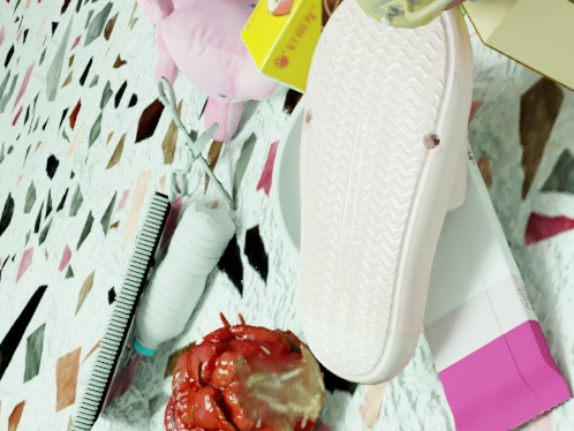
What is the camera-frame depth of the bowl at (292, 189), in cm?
65.9
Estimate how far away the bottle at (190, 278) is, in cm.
88.0
